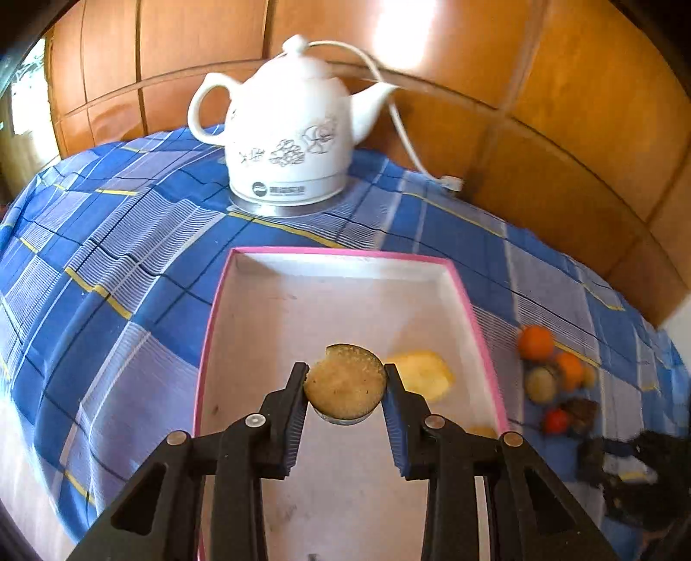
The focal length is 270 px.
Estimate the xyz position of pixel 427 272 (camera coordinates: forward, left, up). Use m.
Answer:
(0.228, -0.075, 0.025)

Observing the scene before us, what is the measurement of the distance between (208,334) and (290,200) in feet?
0.579

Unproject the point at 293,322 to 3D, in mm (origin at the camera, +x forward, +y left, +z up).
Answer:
(198, 38, -16)

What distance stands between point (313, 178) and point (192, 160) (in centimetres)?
23.7

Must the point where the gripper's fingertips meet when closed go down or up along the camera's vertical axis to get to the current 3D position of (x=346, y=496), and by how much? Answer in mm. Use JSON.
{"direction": "down", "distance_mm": 84}

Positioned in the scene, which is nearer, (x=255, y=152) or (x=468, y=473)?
(x=468, y=473)

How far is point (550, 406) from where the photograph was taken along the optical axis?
0.188 meters

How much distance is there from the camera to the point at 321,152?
230mm

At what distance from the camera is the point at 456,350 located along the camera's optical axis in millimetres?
202

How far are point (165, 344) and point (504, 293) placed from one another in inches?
13.22

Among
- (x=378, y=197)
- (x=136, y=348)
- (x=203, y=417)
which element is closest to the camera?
(x=203, y=417)

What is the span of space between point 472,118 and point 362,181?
0.204 meters

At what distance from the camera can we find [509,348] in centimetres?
22.1

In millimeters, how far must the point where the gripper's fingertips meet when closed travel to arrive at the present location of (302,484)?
80

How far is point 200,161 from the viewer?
32.1cm

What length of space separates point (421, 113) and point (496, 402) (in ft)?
1.279

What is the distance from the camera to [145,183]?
29.9cm

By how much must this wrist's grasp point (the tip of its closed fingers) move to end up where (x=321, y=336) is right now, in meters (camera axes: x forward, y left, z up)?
(0.064, 0.016, 0.009)

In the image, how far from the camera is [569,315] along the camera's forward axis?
27.0cm

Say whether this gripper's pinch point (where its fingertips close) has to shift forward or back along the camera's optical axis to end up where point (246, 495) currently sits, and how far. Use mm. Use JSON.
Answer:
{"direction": "back", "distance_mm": 86}

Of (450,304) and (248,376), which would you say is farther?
(450,304)

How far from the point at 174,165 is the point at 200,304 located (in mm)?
317

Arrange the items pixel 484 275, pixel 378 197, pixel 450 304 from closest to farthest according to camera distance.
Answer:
pixel 450 304 → pixel 484 275 → pixel 378 197

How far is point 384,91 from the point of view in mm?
215

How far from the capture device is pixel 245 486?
48 millimetres

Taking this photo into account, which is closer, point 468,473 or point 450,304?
point 468,473

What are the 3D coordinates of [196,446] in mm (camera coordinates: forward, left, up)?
(62, 44, -44)
